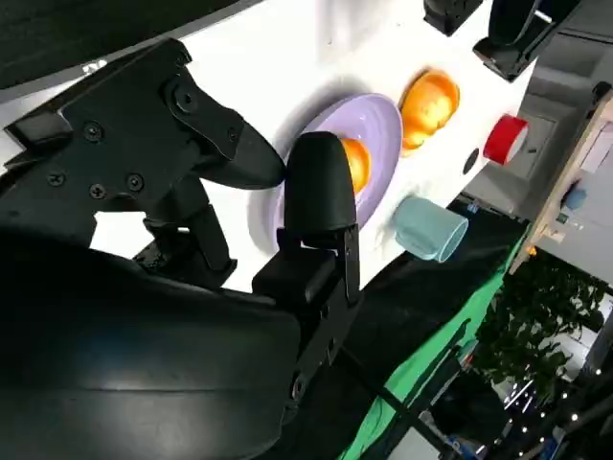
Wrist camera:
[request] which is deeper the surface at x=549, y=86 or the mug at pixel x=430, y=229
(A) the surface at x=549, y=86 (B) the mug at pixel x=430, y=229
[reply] (A) the surface at x=549, y=86
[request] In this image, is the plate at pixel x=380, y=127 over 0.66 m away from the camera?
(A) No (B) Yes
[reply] (A) No
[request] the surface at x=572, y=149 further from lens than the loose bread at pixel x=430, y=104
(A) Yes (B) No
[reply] (A) Yes
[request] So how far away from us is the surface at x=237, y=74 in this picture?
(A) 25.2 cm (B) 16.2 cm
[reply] (A) 25.2 cm
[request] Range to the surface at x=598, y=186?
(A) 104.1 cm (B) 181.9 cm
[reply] (B) 181.9 cm
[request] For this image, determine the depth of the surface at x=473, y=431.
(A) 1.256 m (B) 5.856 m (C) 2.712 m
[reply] (C) 2.712 m
